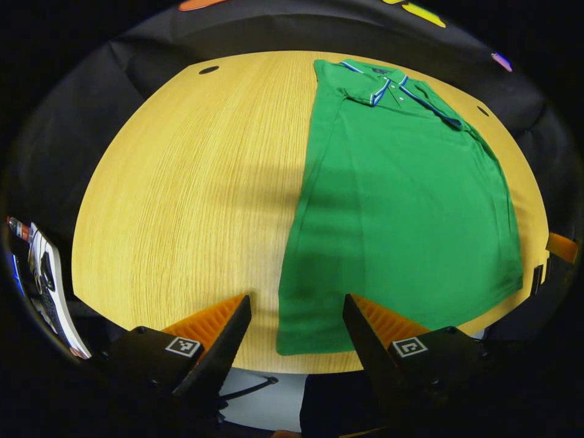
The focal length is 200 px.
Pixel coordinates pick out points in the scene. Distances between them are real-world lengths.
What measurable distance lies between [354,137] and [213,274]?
232 millimetres

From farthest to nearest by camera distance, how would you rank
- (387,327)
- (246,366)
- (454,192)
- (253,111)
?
(253,111) > (454,192) > (246,366) > (387,327)

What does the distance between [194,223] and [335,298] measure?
156 mm

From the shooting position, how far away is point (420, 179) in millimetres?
190

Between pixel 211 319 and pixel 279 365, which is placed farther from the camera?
pixel 279 365

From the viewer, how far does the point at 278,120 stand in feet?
0.744

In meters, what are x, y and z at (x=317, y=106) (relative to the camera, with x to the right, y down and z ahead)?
(0.035, -0.186, 0.236)

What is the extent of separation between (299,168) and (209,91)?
11.48 inches

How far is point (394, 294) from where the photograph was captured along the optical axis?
148mm

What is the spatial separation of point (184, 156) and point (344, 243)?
0.221 m

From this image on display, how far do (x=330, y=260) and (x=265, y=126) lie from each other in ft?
0.646

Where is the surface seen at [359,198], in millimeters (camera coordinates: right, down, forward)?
(66, -24, 183)

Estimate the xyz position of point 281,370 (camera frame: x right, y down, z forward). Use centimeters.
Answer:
(-1.2, 16.1, 13.0)

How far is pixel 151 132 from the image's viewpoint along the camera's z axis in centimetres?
23.5

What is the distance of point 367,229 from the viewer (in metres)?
0.172

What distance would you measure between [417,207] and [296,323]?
0.589ft

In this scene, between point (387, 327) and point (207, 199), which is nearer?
point (387, 327)

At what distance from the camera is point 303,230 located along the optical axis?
0.568 ft

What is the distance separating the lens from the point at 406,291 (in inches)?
5.84

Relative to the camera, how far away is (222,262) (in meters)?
0.166

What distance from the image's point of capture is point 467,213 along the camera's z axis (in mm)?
171

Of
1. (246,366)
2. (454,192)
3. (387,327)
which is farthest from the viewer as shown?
(454,192)

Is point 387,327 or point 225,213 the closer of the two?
point 387,327
